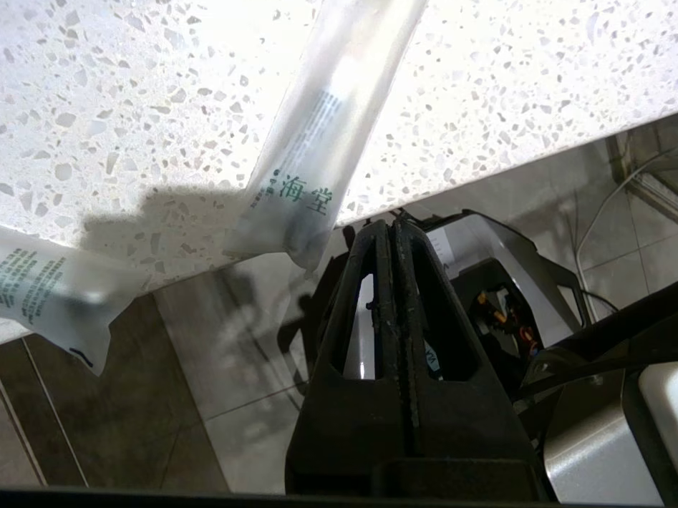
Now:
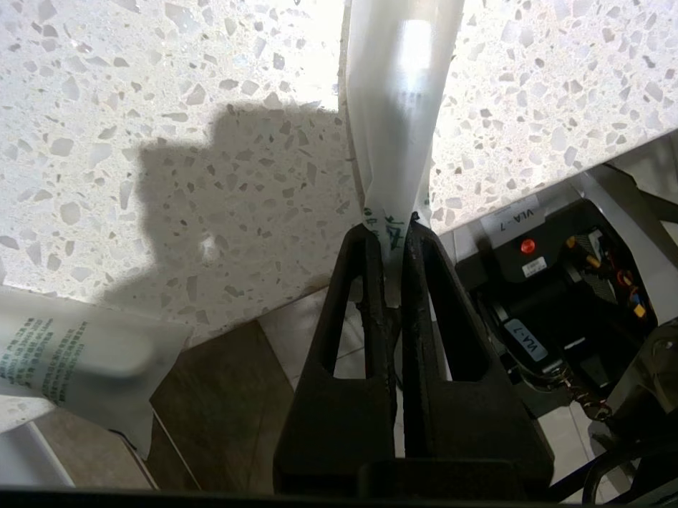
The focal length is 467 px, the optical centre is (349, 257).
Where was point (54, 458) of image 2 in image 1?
out of view
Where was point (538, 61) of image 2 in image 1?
[427, 107]
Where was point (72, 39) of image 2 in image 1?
[89, 42]
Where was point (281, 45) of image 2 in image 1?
[247, 70]
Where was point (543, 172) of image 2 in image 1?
[428, 184]
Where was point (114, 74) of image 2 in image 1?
[117, 71]
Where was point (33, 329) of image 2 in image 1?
[20, 256]
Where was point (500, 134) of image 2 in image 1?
[399, 153]
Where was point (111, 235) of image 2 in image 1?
[94, 193]
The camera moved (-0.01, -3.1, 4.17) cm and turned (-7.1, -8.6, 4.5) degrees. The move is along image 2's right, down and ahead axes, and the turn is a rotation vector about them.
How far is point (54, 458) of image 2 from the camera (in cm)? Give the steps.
Match in image 1: out of view, so can't triangulate
Estimated depth: about 40.6 cm
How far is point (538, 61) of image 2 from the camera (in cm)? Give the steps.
Match in image 1: (427, 107)
Lens distortion: small
Corrected for the turn = (427, 107) rotated by (7.1, 8.6, -4.5) degrees = (492, 24)
Parallax in x = 492 - 538 = -46 px
Pixels from centre = 492 - 349 = 143 px
Depth = (focal length * move right - pixels from centre * move ahead) / parallax = (467 * (-0.01) - 143 * 4.17) / (-46) = (-4.67 - 596.31) / (-46) = -600.98 / (-46) = 13.1 cm
